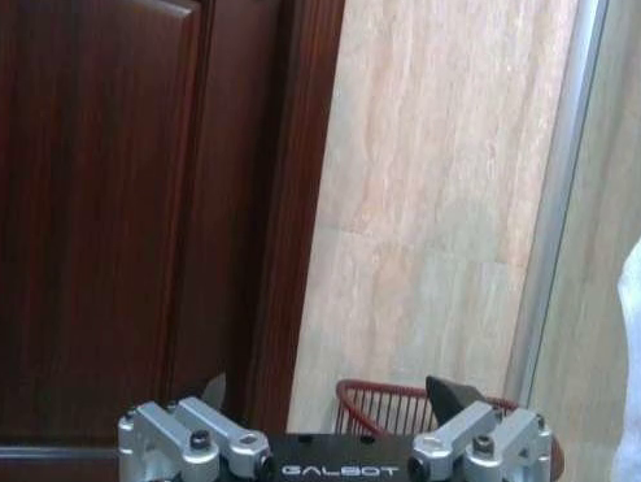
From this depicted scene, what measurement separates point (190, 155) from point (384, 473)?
64.1cm

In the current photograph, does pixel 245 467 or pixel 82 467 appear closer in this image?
pixel 245 467

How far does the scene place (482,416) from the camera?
0.145m

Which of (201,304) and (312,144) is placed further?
(201,304)

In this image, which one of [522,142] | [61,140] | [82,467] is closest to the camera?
[61,140]

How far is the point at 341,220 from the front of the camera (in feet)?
2.299

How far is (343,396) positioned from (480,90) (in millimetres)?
477

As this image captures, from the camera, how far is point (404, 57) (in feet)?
2.333

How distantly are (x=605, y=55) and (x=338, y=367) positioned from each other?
0.700m

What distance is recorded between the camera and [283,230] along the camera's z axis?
0.651 metres

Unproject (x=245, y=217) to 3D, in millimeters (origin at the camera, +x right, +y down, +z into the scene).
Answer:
(-132, -31, 744)

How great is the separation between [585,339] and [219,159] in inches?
31.75

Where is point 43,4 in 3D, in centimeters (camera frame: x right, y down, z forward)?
(-40.6, -25.9, 60.3)

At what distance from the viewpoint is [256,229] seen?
2.335 feet

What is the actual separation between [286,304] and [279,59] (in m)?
0.303

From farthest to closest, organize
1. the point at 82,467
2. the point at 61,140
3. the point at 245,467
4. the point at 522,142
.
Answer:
1. the point at 522,142
2. the point at 82,467
3. the point at 61,140
4. the point at 245,467

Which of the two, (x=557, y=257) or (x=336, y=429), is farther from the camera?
(x=557, y=257)

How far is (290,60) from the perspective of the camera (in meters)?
0.657

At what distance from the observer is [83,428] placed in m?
0.695

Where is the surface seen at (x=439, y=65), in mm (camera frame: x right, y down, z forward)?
(205, -227, 738)

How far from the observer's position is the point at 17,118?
60.8cm

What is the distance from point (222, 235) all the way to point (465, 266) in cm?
45.2

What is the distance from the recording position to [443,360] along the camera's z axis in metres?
0.807
